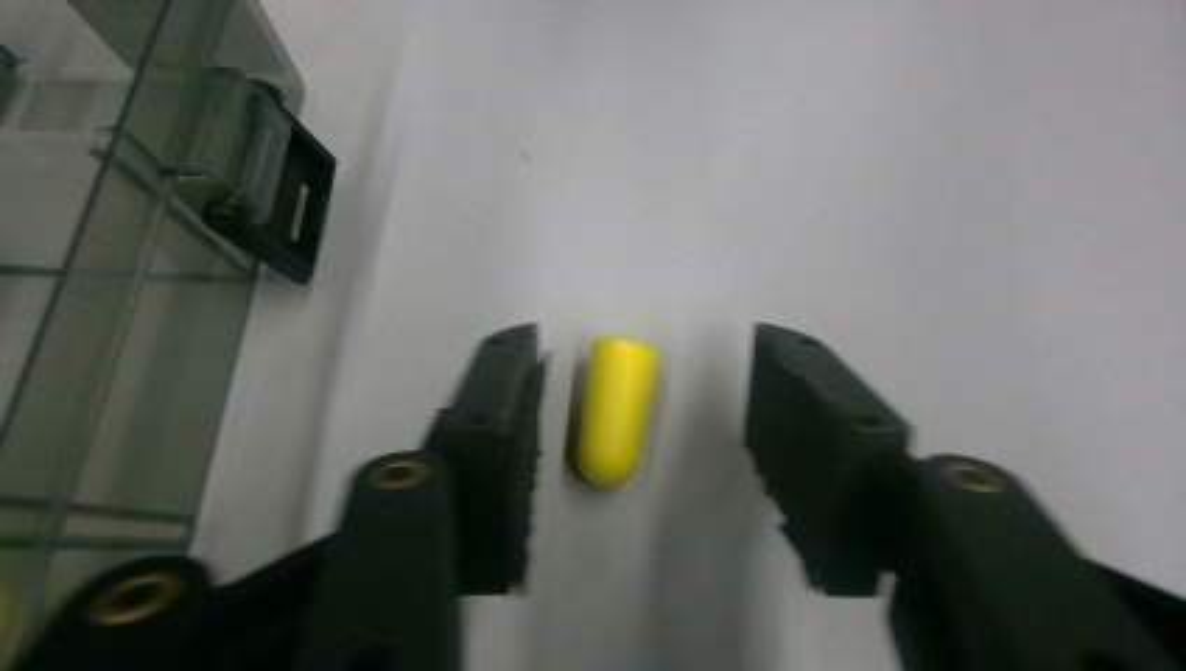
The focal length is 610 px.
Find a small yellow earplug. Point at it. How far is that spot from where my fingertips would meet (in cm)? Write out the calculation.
Where the fingertips would meet: pixel (644, 376), depth ≈ 11.4 cm
Small yellow earplug: pixel (625, 359), depth ≈ 10.5 cm
Ahead = object depth − fingertip depth = 10.5 − 11.4 = -0.9 cm
Right of the fingertips ≈ -0.4 cm
Down from the fingertips ≈ -0.3 cm
Distance = √(ahead² + right² + down²) = √((-0.9)² + (-0.4)² + (-0.3)²) = 1.0 cm
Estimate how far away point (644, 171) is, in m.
0.131
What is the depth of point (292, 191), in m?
0.111
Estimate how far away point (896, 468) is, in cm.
6.7
